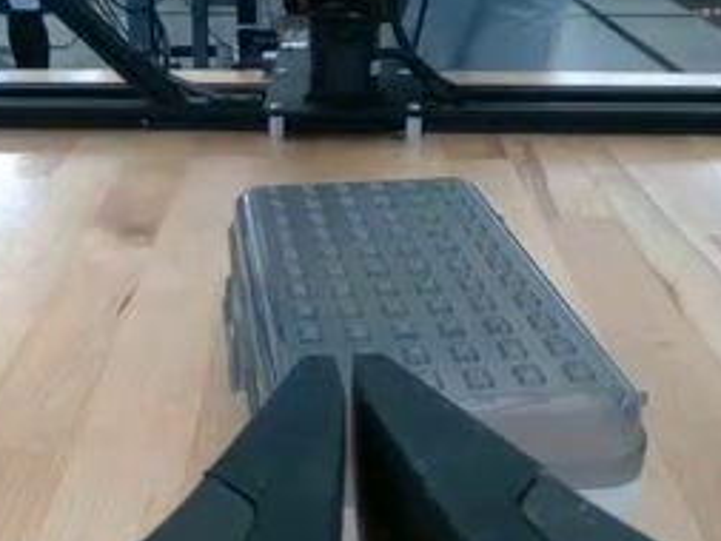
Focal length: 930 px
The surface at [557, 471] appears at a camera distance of 30 centimeters.
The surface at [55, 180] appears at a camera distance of 63 centimeters.
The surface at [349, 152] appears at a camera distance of 70 centimeters.
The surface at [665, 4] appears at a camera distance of 456 centimeters.
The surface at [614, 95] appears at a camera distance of 78 centimeters.
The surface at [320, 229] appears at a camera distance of 41 centimeters.
